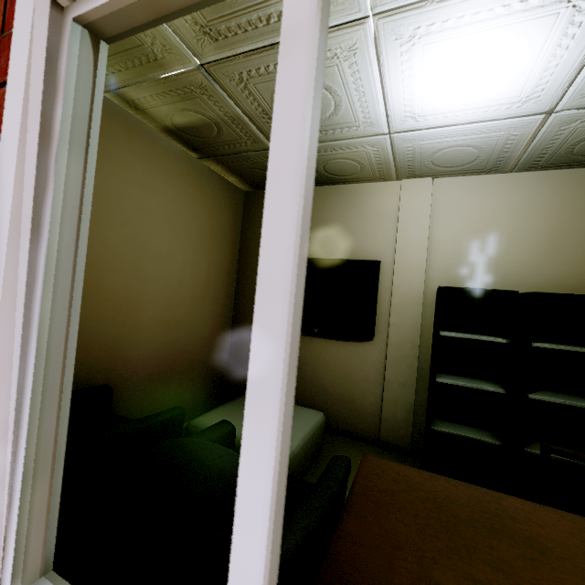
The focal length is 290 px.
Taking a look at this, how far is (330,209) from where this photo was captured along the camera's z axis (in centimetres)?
338

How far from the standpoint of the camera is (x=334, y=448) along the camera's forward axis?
2930mm

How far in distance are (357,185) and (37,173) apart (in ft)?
10.2

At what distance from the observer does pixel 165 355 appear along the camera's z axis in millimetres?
2848

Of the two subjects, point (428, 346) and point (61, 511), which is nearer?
point (61, 511)

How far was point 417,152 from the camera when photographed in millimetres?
2508

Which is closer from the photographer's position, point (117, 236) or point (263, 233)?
point (263, 233)

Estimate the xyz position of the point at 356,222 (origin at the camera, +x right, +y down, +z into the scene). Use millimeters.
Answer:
(717, -778, 3254)

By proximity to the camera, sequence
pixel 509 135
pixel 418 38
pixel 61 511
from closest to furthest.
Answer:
pixel 61 511 < pixel 418 38 < pixel 509 135

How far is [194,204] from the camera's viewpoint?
9.97ft

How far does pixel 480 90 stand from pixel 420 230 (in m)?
1.36

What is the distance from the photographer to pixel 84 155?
2.07ft

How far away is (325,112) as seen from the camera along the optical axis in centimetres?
210

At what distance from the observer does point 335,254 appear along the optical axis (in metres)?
3.33

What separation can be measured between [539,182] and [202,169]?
3.23 meters

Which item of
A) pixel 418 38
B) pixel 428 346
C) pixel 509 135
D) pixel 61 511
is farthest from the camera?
pixel 428 346

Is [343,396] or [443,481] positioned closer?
[443,481]

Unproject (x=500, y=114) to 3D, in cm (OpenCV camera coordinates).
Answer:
(139, -118, 195)

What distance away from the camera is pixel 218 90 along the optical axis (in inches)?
77.7

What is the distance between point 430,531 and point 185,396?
2.77 metres

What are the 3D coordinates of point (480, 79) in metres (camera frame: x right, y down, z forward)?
(1.07, -1.22, 1.67)

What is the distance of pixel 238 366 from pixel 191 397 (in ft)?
2.30

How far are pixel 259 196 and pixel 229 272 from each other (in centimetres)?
105
